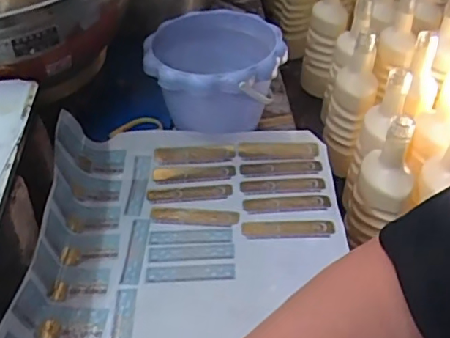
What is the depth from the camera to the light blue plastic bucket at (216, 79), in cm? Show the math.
Edge pixels: (142, 57), (288, 57)
Physical size parallel to the image plane ≈ 17.1 cm
Size in the image = 288 - 142 = 146 px
Focal length ≈ 550 px
Distance = focal length * physical size / size in the image = 550 * 17.1 / 146 = 64.4 cm
